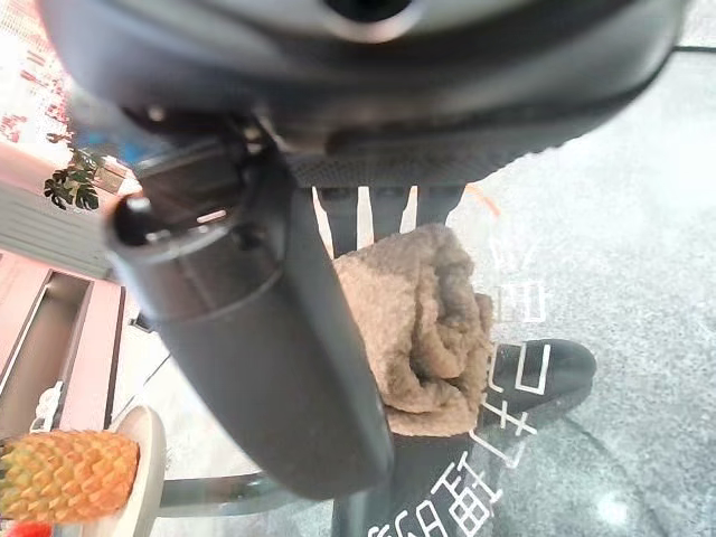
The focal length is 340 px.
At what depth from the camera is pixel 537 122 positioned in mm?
56

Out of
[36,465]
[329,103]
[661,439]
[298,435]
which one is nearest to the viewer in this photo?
[329,103]

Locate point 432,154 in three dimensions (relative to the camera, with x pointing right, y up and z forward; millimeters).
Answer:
(14, 24, 64)

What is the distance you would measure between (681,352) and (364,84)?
0.546 metres

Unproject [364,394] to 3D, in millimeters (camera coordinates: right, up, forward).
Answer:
(1, -27, 78)

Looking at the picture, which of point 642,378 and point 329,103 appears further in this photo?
point 642,378

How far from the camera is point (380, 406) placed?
0.291 feet

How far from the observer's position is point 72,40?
0.136 feet

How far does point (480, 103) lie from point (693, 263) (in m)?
0.562

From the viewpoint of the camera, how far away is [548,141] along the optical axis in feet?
0.196

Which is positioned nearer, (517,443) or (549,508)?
(517,443)

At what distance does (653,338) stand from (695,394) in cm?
7.6

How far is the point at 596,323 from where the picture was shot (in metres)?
0.487

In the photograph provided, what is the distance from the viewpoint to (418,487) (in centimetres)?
15.3

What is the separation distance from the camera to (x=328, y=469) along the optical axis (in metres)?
0.085

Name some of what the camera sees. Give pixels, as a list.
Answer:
- cloth [431, 326]

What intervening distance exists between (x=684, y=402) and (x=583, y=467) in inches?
5.54

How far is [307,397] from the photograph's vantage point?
0.069 meters
